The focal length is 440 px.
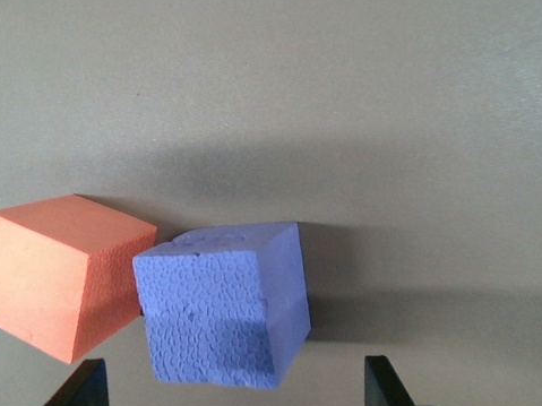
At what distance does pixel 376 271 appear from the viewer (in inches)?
8.47

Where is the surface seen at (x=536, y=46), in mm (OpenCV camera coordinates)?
(109, -64, 179)

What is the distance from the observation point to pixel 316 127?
0.212 m

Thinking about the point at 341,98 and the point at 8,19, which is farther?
the point at 8,19

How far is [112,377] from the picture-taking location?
0.279m

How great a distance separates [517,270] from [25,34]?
29.3 cm

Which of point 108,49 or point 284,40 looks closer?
point 284,40

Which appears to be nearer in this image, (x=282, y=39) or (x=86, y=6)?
(x=282, y=39)

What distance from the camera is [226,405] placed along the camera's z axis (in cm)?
25.6

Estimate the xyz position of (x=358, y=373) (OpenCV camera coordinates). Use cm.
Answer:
(4.5, 8.9, 22.7)

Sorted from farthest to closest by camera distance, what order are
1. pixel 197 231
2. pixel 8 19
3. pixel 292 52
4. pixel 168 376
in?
pixel 8 19, pixel 197 231, pixel 292 52, pixel 168 376

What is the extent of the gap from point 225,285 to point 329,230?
0.225 feet

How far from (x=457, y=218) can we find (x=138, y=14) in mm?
191

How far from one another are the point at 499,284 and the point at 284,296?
9.8 centimetres

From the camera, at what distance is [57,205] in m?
0.243

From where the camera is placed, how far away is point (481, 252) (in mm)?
199

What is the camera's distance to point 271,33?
0.693 ft

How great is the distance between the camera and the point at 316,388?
23.6cm

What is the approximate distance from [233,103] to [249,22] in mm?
40

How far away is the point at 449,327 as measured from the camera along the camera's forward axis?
20.9cm

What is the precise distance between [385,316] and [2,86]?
262 mm

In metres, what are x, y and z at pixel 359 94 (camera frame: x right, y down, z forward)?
(0.041, -0.050, 0.204)

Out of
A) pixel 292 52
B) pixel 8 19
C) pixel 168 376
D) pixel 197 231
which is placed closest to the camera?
pixel 168 376
